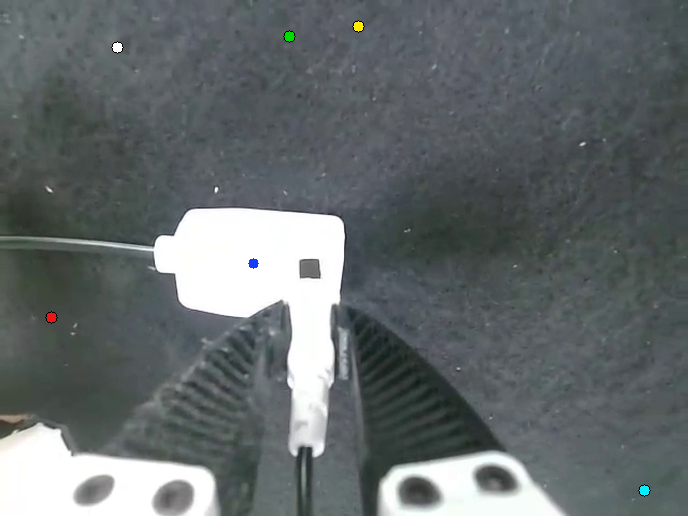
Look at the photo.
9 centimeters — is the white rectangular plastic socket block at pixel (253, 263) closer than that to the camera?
No.

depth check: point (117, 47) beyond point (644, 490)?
No.

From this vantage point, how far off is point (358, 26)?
11.7 centimeters.

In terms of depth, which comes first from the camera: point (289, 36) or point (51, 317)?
Point (289, 36).

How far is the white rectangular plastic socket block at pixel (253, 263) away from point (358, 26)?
6.9 centimeters.

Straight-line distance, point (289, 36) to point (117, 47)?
4.3 centimeters.

